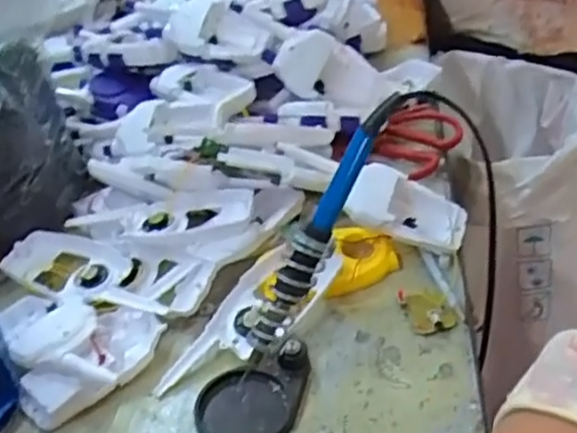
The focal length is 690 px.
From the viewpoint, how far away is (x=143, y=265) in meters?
0.58

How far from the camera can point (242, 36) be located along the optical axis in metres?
0.71

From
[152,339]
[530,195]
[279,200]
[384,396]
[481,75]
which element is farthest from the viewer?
[481,75]

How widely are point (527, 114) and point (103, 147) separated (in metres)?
0.68

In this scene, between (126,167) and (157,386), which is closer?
(157,386)

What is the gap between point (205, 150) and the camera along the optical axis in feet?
2.01

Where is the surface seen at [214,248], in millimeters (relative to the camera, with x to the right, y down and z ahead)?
(-61, 26, 559)

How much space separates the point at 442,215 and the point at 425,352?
12.9 centimetres

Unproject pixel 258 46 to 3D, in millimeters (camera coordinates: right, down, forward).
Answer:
(-30, -171, 710)

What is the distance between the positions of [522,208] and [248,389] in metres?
0.45

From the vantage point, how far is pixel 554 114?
1.00 metres

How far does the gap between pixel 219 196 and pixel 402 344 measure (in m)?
0.21

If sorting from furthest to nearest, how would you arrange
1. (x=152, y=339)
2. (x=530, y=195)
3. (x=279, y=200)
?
(x=530, y=195) → (x=279, y=200) → (x=152, y=339)

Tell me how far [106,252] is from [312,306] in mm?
185

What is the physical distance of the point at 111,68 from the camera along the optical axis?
74.4cm

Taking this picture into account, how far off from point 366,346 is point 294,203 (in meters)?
0.15

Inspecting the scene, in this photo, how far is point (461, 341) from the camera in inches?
19.28

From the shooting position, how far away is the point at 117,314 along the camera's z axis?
1.734 feet

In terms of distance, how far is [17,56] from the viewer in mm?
614

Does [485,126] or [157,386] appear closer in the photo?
[157,386]

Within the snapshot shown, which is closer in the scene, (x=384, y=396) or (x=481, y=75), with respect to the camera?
(x=384, y=396)

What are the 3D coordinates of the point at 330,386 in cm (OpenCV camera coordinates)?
(3.0, 12.0, 47.5)

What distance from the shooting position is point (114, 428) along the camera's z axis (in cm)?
45.7
